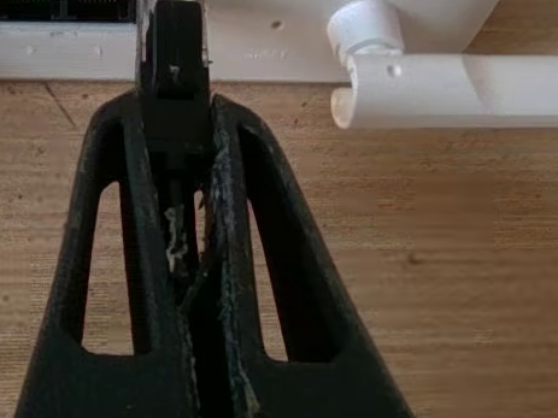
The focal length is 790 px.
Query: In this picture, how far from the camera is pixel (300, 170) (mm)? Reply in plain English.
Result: 161 mm or so.
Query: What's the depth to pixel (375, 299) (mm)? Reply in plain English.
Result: Roughly 151 mm from the viewpoint.
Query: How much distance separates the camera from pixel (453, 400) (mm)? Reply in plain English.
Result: 145 mm from the camera.
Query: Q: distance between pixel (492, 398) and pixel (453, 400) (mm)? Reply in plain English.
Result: I get 7 mm.
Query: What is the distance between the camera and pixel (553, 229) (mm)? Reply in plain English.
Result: The depth is 167 mm.
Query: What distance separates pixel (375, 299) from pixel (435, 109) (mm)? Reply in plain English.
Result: Roughly 36 mm.
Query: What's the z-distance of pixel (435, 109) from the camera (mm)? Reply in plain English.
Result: Pixel (435, 109) sits about 148 mm away.
